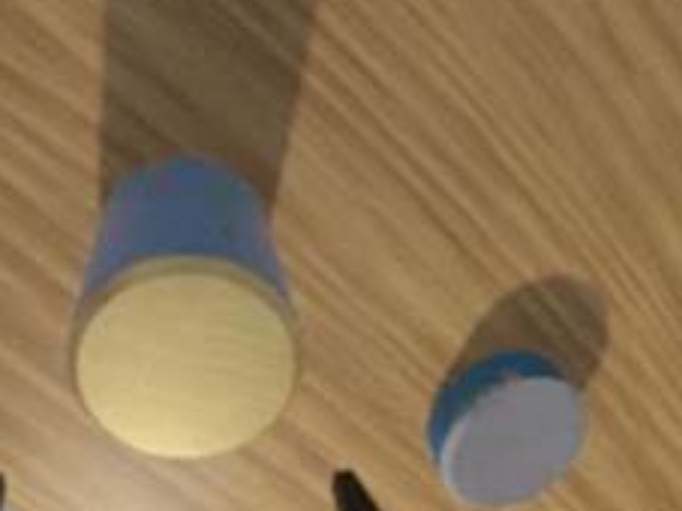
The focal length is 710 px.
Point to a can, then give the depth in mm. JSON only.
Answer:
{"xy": [184, 317], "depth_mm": 199}

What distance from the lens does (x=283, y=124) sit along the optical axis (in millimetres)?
295

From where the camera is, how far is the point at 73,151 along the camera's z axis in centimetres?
28.0

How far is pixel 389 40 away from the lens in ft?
0.952

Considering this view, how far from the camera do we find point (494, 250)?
0.341m

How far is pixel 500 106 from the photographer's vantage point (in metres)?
0.312
